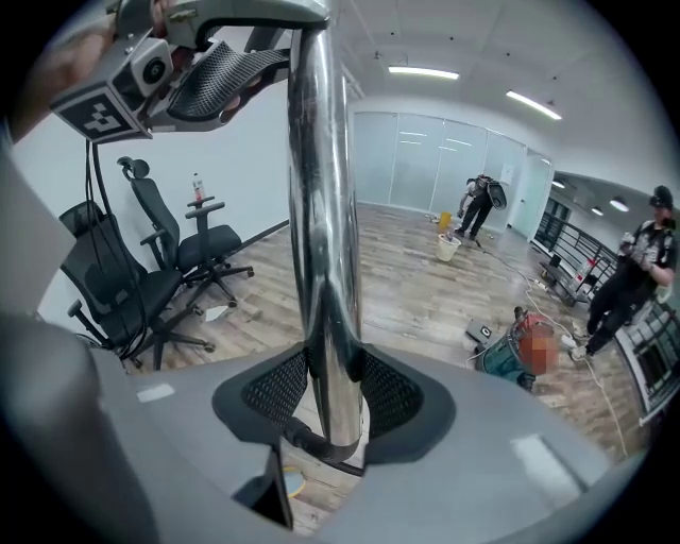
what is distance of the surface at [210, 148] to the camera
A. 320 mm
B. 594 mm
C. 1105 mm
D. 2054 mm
C. 1105 mm
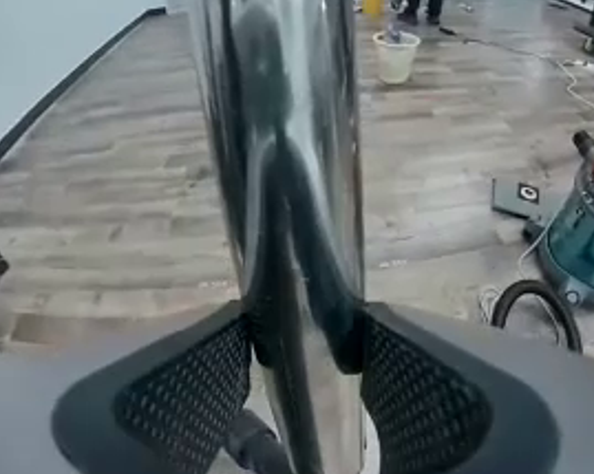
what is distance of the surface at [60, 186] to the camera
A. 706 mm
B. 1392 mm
B. 1392 mm
